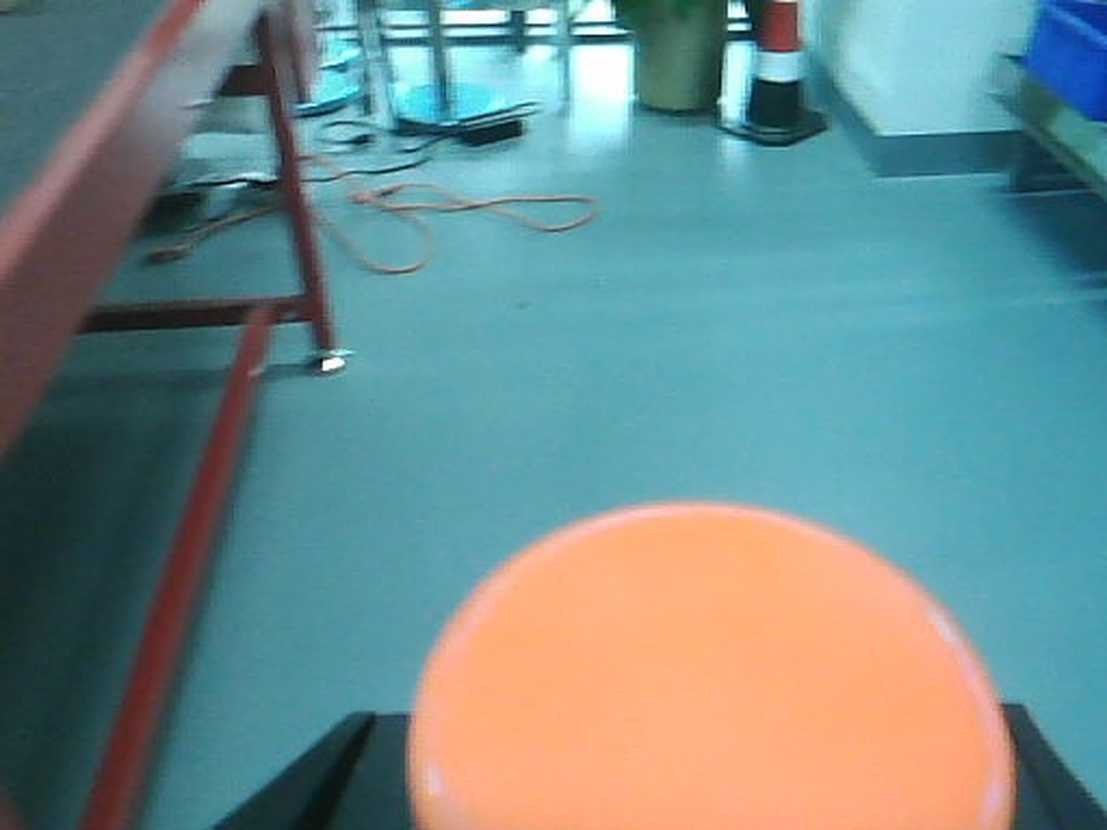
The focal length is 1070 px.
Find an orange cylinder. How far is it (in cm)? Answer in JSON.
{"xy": [709, 716], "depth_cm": 8.8}
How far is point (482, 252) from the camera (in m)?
2.59
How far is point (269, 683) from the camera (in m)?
1.47
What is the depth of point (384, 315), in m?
2.32
